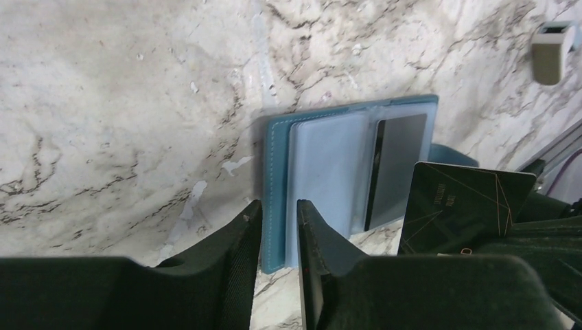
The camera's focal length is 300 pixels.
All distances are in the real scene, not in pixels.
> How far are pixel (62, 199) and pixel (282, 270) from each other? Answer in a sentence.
I get 14 cm.
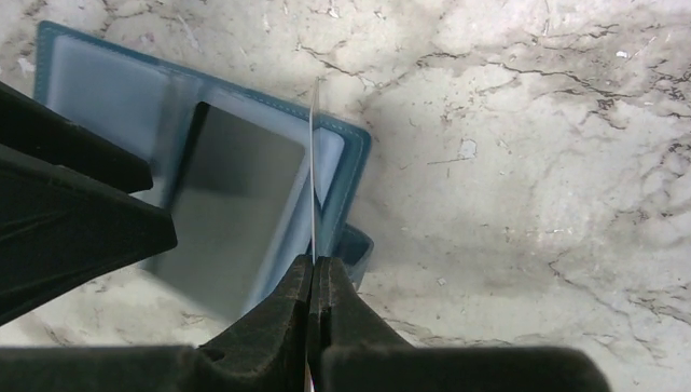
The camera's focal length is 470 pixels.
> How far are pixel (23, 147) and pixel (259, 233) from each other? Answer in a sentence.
I get 9 cm.
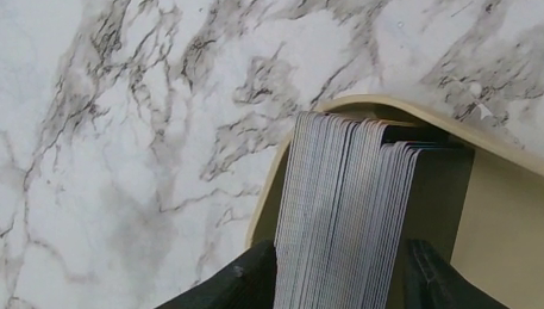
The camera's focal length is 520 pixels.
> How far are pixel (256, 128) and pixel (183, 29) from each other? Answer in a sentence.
I get 6 cm.
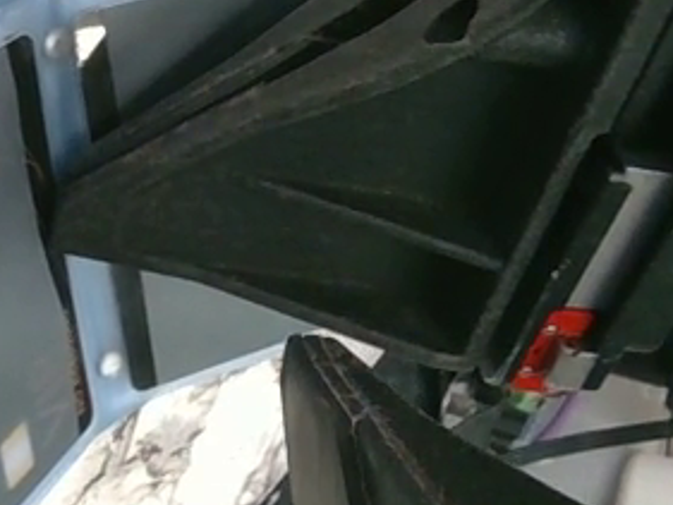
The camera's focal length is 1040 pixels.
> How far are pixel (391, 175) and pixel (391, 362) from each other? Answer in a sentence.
I get 20 cm.
